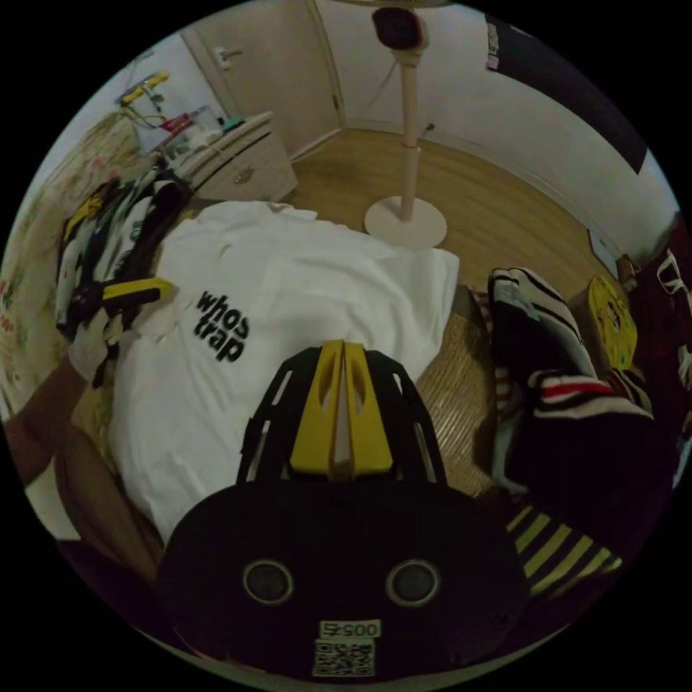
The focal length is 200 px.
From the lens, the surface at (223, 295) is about 33.6 centimeters away.
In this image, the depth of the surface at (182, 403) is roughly 30.6 centimeters.
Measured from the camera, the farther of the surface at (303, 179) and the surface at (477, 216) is the surface at (303, 179).
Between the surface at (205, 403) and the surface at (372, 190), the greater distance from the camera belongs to the surface at (372, 190).
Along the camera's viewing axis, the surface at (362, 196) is 113.0 centimeters out.
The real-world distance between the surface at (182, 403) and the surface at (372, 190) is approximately 153.7 centimeters.
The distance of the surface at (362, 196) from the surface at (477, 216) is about 77.9 centimeters.
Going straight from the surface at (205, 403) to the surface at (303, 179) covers 177.8 centimeters.
